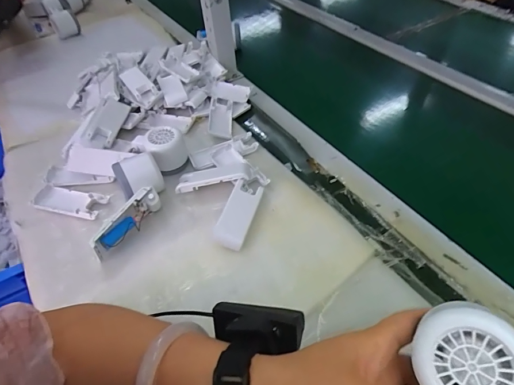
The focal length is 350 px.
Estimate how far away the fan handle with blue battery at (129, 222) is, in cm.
43.3
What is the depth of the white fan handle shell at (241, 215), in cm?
43.5
